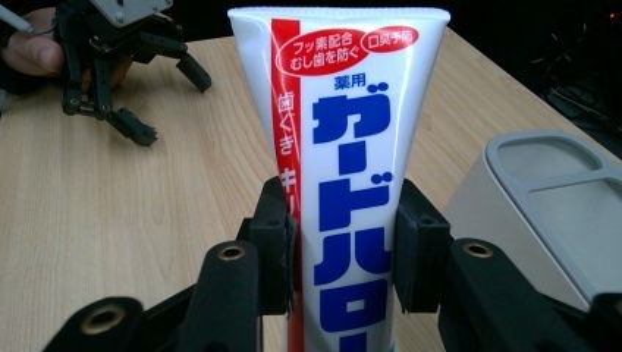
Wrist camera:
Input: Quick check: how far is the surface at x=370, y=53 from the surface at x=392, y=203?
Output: 3.6 cm
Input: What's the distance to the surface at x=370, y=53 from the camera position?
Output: 7.1 cm
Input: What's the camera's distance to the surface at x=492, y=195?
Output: 17.5 cm
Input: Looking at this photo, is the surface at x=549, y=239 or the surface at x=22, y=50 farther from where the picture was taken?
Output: the surface at x=22, y=50
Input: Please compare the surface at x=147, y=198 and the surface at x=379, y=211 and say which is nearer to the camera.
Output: the surface at x=379, y=211
